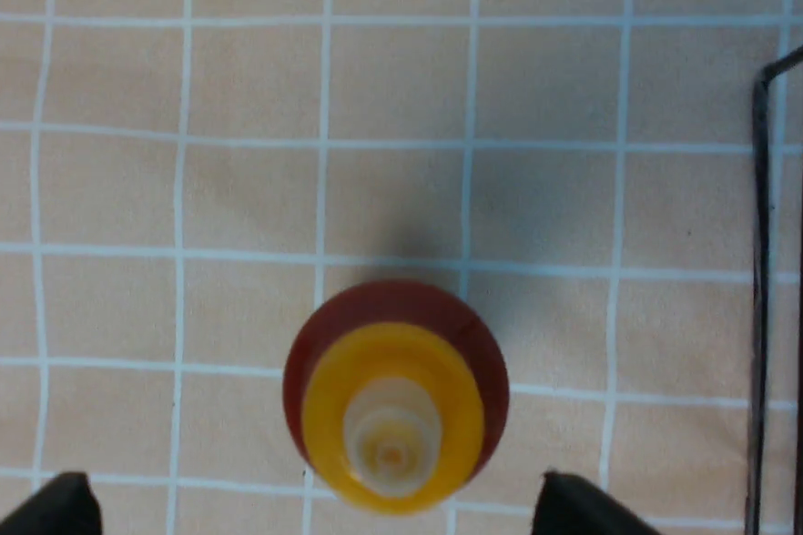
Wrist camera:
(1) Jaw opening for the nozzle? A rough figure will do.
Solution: 15 mm
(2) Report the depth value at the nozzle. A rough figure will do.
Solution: 131 mm
